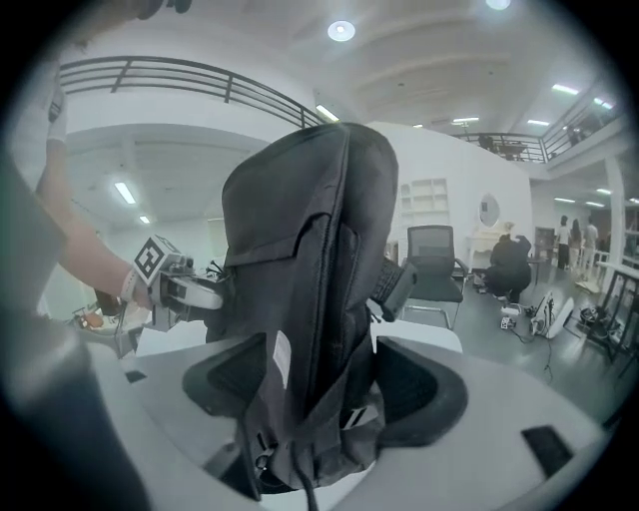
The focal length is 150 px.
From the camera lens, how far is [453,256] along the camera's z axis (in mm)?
1178

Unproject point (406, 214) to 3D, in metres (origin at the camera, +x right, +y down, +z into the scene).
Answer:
(1.812, -0.937, 2.832)

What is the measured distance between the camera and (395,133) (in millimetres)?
2593

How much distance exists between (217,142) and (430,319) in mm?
3476

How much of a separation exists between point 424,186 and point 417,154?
73.0cm

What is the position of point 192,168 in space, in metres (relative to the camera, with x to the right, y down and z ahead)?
(-2.373, -1.683, 2.037)

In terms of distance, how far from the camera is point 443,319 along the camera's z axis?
128.5 cm

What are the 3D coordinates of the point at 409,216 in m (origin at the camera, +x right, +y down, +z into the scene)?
(1.864, -0.890, 2.803)

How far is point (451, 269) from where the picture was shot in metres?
1.190

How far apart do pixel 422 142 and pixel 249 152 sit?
341.8 cm

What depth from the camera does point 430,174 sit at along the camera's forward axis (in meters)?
2.404

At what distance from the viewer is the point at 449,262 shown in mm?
1191

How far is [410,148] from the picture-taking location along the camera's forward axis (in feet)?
8.232

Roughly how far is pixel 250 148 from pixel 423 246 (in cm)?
270.8

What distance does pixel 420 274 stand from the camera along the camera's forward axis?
1370mm

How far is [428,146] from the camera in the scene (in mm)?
2292

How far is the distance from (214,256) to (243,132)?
5.060m
